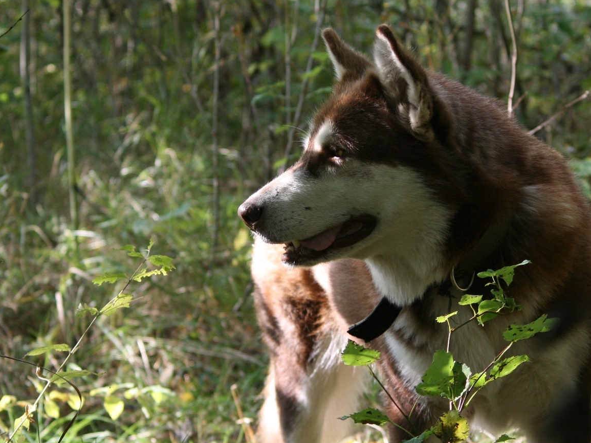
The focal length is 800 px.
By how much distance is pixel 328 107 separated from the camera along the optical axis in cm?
269

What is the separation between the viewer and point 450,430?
72.7 inches

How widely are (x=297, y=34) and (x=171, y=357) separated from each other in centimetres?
248

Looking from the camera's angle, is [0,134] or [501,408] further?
[0,134]

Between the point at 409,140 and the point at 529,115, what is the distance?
142 inches

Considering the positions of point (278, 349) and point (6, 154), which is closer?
point (278, 349)

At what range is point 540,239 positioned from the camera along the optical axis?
2.34 meters

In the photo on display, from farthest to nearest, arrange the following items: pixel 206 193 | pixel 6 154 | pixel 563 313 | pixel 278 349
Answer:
pixel 6 154, pixel 206 193, pixel 278 349, pixel 563 313

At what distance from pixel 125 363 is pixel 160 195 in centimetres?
154

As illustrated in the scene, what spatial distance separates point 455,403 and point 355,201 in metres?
0.66

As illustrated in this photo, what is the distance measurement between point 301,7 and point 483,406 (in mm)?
3891

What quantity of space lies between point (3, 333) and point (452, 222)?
118 inches

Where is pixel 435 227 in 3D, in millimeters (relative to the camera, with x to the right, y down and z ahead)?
(421, 18, 2374)

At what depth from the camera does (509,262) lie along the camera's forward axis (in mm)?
2329

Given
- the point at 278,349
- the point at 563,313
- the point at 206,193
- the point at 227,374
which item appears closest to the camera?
the point at 563,313

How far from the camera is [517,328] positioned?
1821 mm

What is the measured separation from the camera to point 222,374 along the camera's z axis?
4.43m

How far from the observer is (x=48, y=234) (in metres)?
5.63

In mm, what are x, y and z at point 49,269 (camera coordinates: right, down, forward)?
(-1546, 303, 5129)

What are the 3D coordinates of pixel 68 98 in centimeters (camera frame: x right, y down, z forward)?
(-133, -72, 481)

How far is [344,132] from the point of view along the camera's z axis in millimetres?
2478

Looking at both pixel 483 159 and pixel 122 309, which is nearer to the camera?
pixel 483 159

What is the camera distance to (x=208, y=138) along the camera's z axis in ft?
20.5
